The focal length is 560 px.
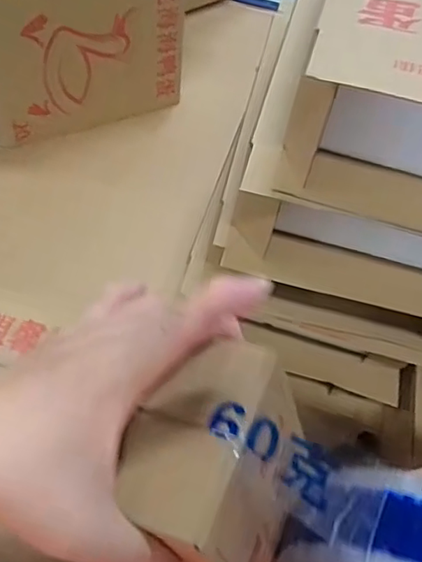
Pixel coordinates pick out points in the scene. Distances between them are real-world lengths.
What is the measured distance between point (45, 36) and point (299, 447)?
0.679 meters

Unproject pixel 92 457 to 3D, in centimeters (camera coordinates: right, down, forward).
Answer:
(-4.5, 6.5, 21.3)

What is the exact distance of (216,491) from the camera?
0.725ft

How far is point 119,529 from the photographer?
212 mm

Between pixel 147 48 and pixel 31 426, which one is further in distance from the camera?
pixel 147 48

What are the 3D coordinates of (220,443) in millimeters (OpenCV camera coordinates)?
(3, 65, 232)

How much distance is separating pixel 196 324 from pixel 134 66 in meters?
0.727

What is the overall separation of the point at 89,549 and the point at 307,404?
42.3 cm

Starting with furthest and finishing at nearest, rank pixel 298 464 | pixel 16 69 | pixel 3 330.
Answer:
pixel 16 69, pixel 3 330, pixel 298 464

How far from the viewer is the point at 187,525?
21.5 centimetres

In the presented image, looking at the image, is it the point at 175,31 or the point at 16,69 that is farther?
the point at 175,31

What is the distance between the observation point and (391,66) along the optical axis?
29.0 centimetres

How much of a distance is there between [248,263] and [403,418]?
0.858 ft

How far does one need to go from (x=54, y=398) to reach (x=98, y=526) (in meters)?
0.049

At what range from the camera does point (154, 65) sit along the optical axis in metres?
0.855

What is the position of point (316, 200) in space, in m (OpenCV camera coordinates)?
(0.067, -0.052, 0.358)

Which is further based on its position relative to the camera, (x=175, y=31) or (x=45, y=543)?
(x=175, y=31)

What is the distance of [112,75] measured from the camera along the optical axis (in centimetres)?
83.0

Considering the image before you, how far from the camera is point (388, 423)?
58.1 cm

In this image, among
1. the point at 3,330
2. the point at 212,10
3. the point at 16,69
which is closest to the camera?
the point at 3,330

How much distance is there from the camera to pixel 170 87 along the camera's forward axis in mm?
913

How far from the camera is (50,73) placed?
0.765m

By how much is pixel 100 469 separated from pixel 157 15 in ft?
2.447
